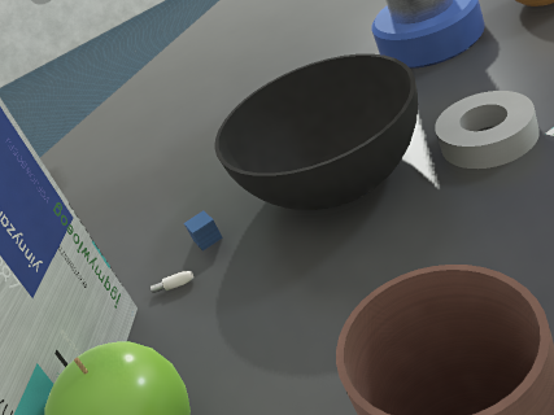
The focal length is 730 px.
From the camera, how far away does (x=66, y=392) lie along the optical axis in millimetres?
368

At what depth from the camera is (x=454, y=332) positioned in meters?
0.317

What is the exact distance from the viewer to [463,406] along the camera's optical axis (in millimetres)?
346

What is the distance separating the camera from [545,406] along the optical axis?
253mm

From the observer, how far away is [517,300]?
0.280 metres

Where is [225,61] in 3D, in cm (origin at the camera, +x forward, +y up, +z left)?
(81.0, 16.4, 5.8)

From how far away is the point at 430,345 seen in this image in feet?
1.056

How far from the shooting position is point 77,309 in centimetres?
44.6

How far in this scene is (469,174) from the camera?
1.646 ft

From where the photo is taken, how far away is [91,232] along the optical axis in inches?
24.56

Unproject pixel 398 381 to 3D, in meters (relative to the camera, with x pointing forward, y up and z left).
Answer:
(0.323, -0.075, -0.052)
